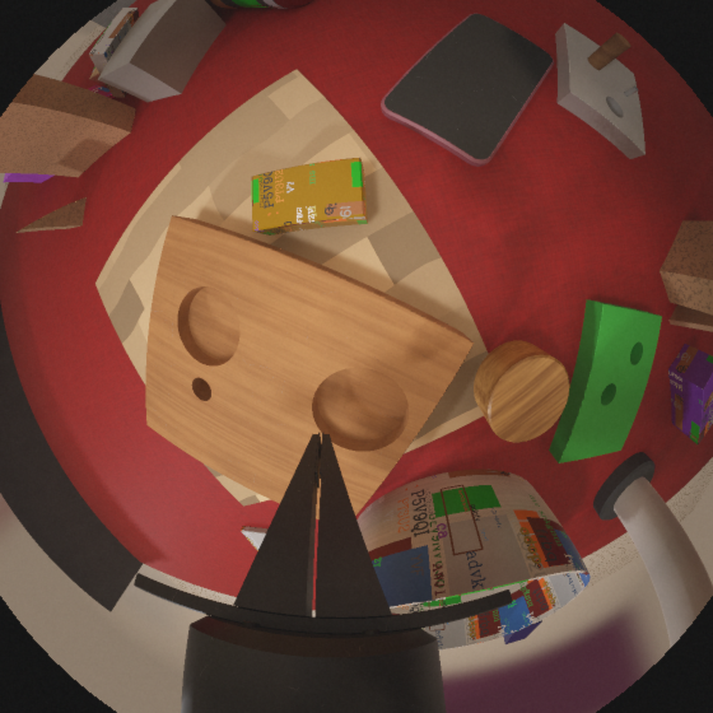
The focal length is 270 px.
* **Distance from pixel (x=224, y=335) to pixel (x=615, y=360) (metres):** 0.26
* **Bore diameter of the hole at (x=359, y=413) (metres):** 0.05
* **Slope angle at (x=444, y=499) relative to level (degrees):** 83
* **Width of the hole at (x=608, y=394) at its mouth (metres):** 0.02
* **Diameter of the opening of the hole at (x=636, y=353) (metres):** 0.02
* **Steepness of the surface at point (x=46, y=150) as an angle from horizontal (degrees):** 90
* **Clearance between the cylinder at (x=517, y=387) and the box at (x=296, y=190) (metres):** 0.10
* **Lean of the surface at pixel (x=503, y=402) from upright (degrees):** 90
